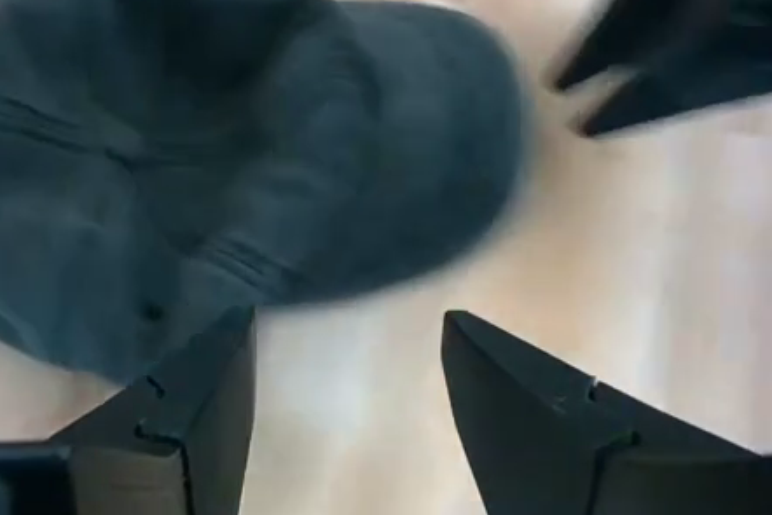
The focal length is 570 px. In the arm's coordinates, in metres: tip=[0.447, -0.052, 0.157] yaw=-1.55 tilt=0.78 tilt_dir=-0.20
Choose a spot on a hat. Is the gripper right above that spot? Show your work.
Hat: at (208, 147)
Spot straight below the gripper: (253, 417)
Gap right in the image ≈ -0.030 m
Gap up in the image ≈ 0.120 m
Image right, in the arm's axes = (cos(yaw), sin(yaw)) = (cos(-1.55), sin(-1.55)) = (0.021, -1.000)
Image up, in the arm's axes = (-sin(yaw), cos(yaw)) = (1.000, 0.021)
Move = gap right · image right + gap up · image up = -0.030 · (0.021, -1.000) + 0.120 · (1.000, 0.021) = (0.119, 0.033) m
Target = tip + move = (0.447, -0.052) + (0.119, 0.033) = (0.566, -0.019) m
Length of the move = √(0.119² + 0.033²) = 0.123 m
Lined up (within 0.02 m)? 0.123 ≥ 0.02, so no
